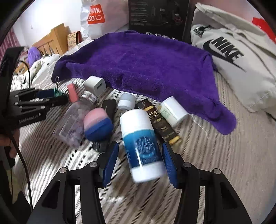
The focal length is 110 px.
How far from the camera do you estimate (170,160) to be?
79 mm

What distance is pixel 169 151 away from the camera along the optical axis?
88 millimetres

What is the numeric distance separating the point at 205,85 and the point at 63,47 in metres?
0.994

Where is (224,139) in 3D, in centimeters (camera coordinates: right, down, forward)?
(13.6, 3.6, 13.0)

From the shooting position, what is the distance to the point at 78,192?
0.095m

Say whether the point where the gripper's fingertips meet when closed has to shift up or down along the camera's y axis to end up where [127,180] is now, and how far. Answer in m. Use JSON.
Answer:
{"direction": "down", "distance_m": 0.039}

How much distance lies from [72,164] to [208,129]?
0.206m

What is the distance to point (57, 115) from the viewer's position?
0.154 m

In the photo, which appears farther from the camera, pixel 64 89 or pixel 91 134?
pixel 64 89

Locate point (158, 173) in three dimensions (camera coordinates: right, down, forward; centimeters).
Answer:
(1.7, 5.0, 8.3)

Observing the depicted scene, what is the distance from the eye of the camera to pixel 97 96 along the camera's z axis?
17.3cm

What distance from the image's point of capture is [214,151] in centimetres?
12.2

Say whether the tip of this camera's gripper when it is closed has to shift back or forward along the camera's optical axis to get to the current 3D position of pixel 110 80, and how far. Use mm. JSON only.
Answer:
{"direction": "forward", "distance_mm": 37}

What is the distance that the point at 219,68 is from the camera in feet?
0.644

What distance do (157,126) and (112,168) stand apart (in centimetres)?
7.7

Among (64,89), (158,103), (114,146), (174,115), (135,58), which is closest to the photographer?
(114,146)

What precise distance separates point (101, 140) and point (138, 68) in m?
0.160

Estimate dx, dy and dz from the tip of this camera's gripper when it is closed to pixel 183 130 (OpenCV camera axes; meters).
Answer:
(0.061, -0.018, 0.012)

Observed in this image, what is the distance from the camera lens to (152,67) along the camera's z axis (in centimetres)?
20.5

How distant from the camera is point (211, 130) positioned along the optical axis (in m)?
0.138

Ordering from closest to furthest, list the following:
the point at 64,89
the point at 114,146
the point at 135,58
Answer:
the point at 114,146
the point at 64,89
the point at 135,58

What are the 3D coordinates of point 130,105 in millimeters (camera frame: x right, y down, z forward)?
(-13, -16, 141)

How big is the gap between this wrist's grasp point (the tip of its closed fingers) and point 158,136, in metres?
0.025

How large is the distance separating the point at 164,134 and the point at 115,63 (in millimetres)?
192

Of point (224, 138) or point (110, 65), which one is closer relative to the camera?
point (224, 138)

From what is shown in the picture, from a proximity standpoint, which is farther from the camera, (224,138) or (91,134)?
(224,138)

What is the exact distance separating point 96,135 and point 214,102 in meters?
0.154
